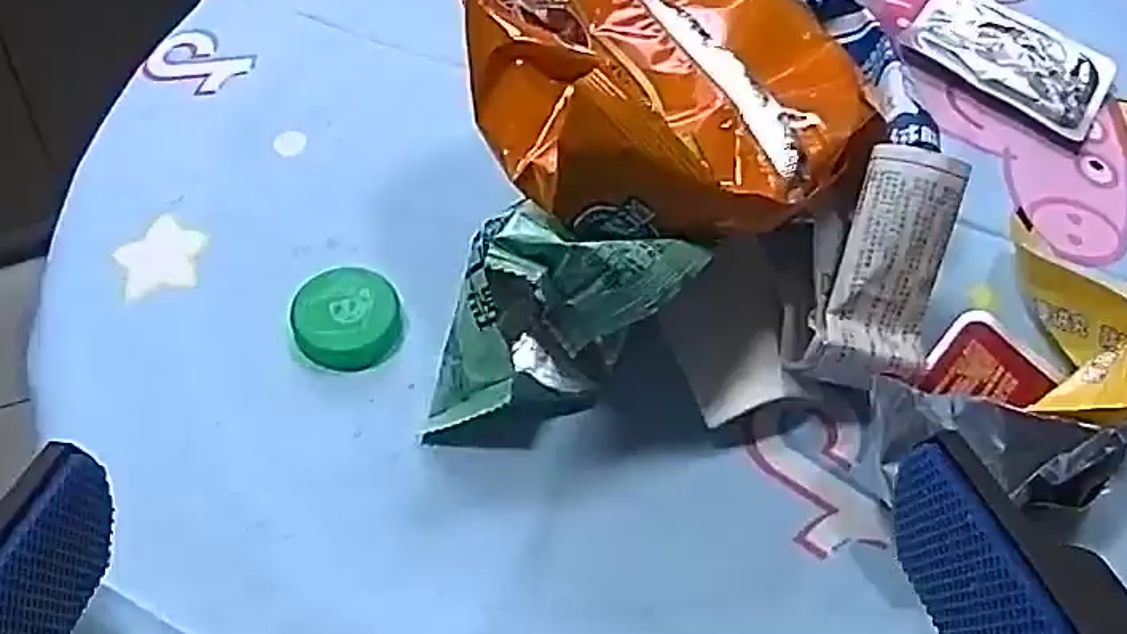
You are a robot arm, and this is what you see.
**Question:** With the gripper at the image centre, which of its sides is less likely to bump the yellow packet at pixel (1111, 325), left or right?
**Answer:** Left.

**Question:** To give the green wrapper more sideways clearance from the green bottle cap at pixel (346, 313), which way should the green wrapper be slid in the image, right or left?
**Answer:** Right.

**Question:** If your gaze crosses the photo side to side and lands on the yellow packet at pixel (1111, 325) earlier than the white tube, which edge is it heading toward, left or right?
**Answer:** Left.

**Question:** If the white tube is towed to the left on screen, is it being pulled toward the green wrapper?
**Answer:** Yes.

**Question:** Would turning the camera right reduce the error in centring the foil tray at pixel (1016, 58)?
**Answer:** Yes.

